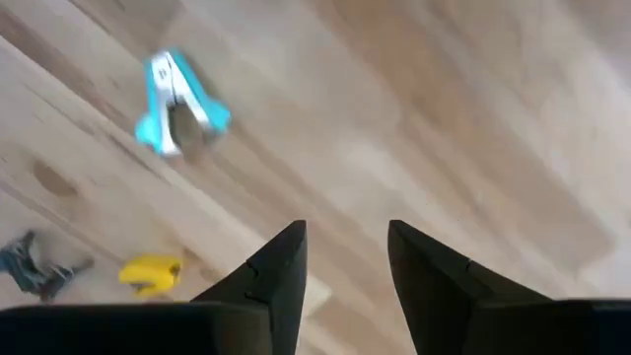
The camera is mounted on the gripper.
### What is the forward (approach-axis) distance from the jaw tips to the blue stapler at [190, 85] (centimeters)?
9.2

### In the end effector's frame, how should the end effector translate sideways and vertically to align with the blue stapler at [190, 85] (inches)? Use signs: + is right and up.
[-3.4, 1.6]

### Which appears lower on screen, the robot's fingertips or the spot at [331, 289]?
the spot at [331, 289]

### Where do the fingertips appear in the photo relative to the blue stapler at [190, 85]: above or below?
below

